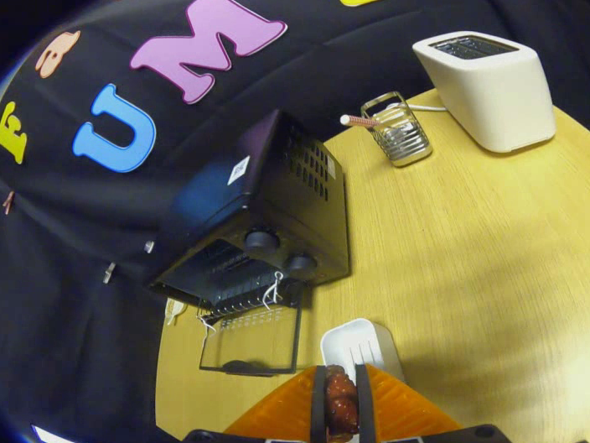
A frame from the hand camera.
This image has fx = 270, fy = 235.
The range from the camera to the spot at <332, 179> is 44 cm.
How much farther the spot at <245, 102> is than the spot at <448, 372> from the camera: 47 cm.
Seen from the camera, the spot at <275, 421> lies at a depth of 7 cm.
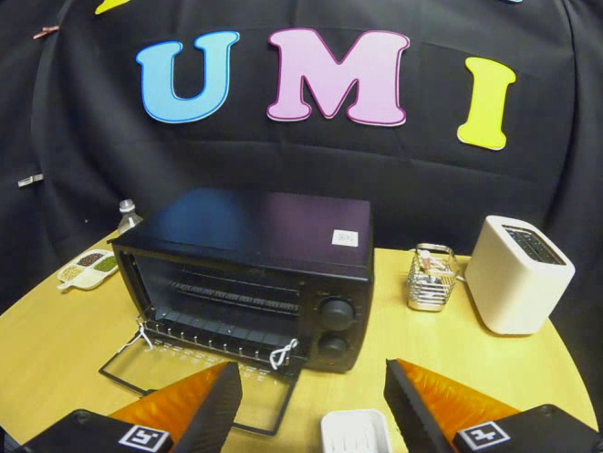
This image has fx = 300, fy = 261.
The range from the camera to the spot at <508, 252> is 39 cm.
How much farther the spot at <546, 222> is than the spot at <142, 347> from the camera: 36 cm.
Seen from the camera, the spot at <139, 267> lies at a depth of 38 cm.
